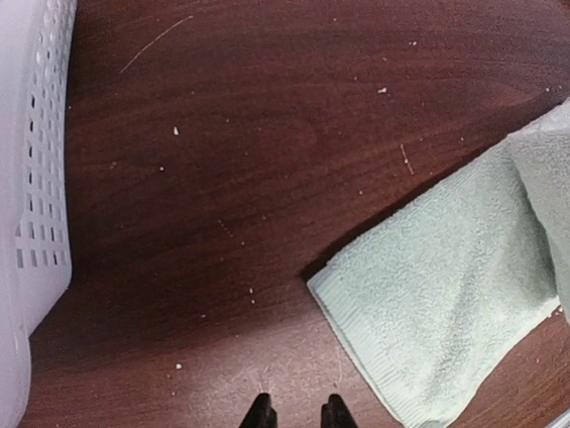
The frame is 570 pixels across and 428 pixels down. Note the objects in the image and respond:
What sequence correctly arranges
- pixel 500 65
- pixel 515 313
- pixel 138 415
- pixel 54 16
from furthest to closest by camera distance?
pixel 500 65, pixel 515 313, pixel 138 415, pixel 54 16

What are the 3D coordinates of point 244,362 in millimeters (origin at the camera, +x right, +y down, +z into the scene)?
(-22, 79, 168)

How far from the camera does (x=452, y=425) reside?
178 millimetres

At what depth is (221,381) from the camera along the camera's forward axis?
0.545ft

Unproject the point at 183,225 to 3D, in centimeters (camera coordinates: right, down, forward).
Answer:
(-5.3, 0.6, 17.1)

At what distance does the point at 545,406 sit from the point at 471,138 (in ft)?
0.734

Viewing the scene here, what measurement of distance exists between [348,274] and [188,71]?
0.471 feet

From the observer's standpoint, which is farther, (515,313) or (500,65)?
(500,65)

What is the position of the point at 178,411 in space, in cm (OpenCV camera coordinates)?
(-6.1, 10.9, 16.2)

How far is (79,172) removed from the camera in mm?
166

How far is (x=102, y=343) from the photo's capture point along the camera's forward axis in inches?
6.31

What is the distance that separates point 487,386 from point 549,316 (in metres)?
0.073

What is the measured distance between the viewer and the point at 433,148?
0.625ft

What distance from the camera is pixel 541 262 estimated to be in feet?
0.615

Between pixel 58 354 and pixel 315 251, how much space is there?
0.533 feet

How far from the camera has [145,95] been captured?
174mm

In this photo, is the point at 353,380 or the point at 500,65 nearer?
the point at 353,380

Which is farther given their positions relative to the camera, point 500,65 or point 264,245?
point 500,65

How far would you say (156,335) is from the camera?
16.4 cm

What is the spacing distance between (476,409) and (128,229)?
0.250 m

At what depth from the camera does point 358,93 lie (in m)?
0.188

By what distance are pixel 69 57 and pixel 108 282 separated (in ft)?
0.466

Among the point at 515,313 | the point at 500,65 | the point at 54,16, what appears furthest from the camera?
the point at 500,65
